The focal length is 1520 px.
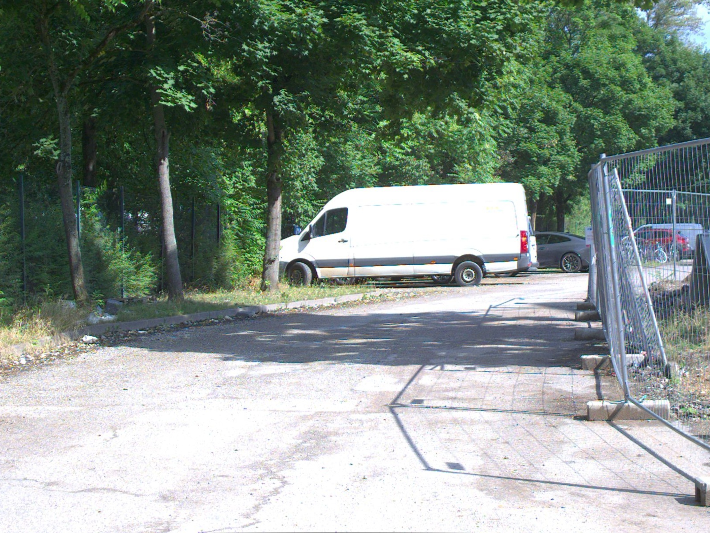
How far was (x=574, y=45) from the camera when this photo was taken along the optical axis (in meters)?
65.9

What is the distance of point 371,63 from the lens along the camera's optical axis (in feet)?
91.1

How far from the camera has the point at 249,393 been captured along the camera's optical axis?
13.9m

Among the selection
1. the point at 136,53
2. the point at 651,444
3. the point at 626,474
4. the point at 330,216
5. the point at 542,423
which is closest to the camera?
the point at 626,474

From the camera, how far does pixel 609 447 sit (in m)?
10.6

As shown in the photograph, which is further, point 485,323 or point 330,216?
point 330,216

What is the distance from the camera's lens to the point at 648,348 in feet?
51.2

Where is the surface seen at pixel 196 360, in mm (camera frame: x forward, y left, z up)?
(16753, 1745, -1027)

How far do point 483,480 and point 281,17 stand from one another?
17.0 metres

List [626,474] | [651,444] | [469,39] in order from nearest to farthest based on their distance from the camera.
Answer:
[626,474], [651,444], [469,39]

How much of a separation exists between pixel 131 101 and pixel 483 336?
9.94 m

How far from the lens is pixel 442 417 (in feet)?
40.1

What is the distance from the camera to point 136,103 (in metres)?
26.8

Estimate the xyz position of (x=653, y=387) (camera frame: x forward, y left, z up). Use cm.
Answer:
(1377, -270, -109)

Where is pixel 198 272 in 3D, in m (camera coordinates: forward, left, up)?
(32.06, 3.30, -0.13)

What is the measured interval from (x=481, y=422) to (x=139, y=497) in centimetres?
383

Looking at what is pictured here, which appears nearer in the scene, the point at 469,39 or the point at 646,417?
the point at 646,417

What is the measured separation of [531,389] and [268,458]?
430 cm

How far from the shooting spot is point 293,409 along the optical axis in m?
12.9

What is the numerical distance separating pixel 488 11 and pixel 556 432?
62.7ft

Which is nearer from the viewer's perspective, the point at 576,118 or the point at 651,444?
the point at 651,444

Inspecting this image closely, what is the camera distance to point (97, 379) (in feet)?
49.2

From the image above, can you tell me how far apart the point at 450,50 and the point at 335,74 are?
2266 millimetres
